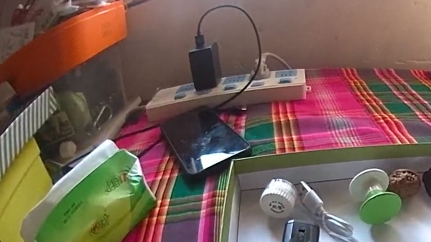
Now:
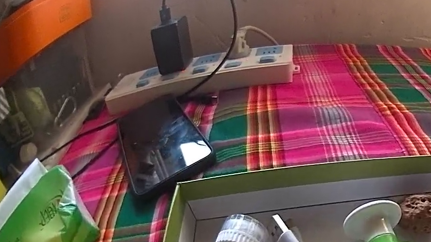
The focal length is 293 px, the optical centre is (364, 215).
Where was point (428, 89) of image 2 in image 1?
[414, 103]
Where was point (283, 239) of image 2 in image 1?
[308, 196]
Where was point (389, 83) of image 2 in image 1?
[383, 99]
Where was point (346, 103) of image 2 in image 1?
[349, 114]
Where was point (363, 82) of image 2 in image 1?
[362, 98]
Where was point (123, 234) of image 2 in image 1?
[178, 202]
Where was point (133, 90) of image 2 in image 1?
[172, 101]
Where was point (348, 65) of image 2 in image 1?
[350, 86]
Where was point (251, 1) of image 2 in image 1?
[267, 31]
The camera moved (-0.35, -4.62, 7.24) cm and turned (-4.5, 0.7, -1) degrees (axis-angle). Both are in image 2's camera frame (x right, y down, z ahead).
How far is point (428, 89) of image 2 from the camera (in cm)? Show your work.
In image 1: (414, 103)
Lens distortion: too large to triangulate
Depth by eye ≈ 32.7 cm
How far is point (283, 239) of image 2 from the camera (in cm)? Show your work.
In image 1: (308, 196)
Lens distortion: small
Corrected for the turn = (308, 196) rotated by (4.5, -0.7, 1) degrees = (304, 172)
Shift in y = 172 - 239 = -67 px
Pixels from centre = 172 - 215 = -43 px
Depth = (focal length · move down - pixels from centre · move ahead) / shift = (293 · (-4.62) - (-43) · 7.24) / (-67) = (-1353.66 - (-311.32)) / (-67) = -1042.34 / (-67) = 15.6 cm
